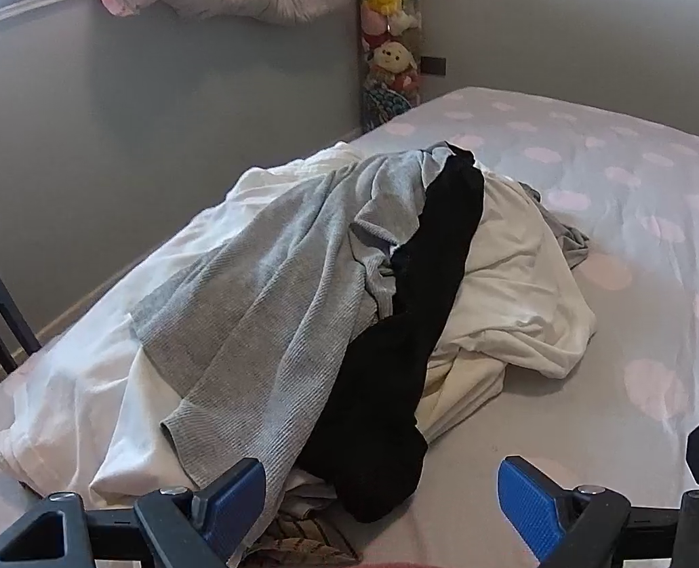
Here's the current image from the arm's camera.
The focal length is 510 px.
* **more distant of the point at <371, 459> / the point at <9, 544>:** the point at <371, 459>
* **the point at <16, 234> or the point at <179, 130> nearer camera:** the point at <16, 234>
* **the point at <148, 240> camera distance:** 1.42 m
* **the point at <248, 282> vs the point at <500, 38> farther:** the point at <500, 38>
